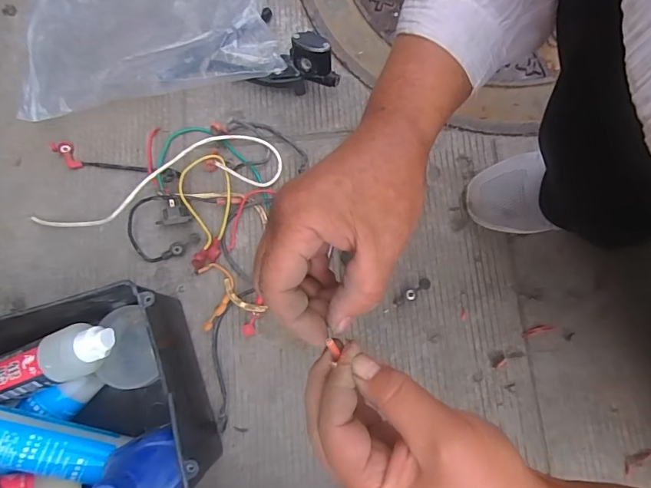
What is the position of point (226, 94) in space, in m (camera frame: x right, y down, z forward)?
(-0.133, -0.201, 0.578)

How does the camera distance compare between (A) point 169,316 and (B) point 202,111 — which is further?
(B) point 202,111

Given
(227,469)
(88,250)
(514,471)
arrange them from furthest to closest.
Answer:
(88,250), (227,469), (514,471)

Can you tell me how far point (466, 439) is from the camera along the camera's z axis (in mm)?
197

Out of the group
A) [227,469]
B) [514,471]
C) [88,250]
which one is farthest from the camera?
[88,250]

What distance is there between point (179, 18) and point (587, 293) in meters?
0.61

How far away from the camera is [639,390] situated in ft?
1.60

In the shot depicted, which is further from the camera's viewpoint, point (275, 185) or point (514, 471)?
point (275, 185)

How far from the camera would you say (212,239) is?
20.40 inches

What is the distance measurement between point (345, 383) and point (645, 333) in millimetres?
474

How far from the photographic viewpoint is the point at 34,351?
40.4 centimetres

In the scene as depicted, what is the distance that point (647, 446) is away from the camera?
47.3cm

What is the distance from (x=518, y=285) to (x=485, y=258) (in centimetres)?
5.0

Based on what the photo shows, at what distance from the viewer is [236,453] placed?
479 mm

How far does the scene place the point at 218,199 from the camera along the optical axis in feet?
1.73

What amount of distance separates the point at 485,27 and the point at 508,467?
0.744ft

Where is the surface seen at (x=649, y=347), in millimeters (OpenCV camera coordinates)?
(382, 123, 507)

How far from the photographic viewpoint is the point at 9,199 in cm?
54.8

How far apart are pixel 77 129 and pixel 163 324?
11.64 inches

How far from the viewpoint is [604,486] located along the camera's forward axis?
0.23 metres

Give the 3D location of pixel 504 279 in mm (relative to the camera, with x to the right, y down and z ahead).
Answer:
(215, 43, 516)

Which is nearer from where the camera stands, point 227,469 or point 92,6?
point 227,469

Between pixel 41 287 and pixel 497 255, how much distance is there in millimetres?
554
